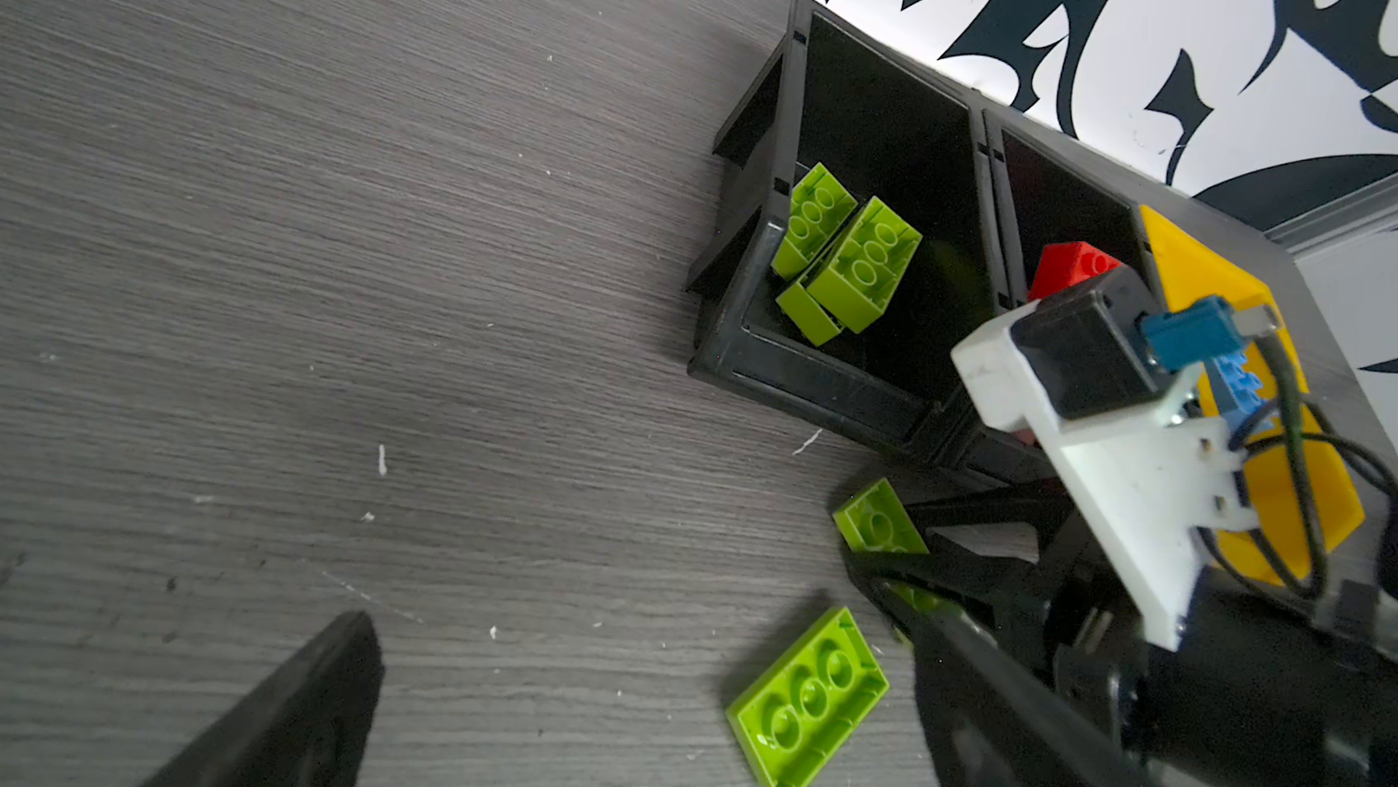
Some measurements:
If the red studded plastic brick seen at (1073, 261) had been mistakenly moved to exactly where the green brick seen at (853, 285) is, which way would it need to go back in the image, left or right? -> right
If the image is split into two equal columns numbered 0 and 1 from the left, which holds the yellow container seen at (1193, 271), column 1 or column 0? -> column 1
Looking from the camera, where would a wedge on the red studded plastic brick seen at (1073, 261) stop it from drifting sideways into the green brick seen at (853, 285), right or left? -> left
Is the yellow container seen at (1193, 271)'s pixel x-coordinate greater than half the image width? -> yes
